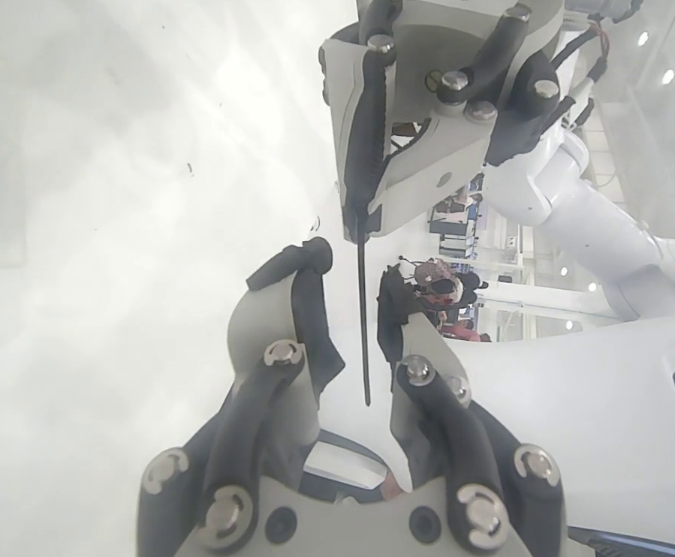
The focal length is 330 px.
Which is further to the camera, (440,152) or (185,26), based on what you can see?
(185,26)

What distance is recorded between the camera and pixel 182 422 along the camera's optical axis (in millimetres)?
344

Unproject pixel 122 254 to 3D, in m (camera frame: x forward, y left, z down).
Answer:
(0.266, 0.160, -0.017)

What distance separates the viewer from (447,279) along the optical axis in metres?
4.049

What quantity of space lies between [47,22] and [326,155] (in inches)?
15.73

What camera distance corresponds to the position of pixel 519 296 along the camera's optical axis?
452.1cm

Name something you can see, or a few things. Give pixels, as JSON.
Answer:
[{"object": "zip tie", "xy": [364, 321]}]

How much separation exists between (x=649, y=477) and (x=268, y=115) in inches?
21.48

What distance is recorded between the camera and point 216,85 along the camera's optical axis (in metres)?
0.334

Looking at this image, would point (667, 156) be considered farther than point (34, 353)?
Yes

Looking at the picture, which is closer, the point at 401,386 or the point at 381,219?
the point at 401,386

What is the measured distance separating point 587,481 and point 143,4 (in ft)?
1.831

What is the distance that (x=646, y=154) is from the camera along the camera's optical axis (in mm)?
4452

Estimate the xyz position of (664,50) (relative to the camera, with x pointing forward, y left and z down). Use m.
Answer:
(4.316, -4.477, -3.100)

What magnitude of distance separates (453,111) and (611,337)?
43.5 cm

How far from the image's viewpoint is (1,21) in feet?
0.634

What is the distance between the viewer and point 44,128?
0.214m

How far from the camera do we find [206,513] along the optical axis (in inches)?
2.43
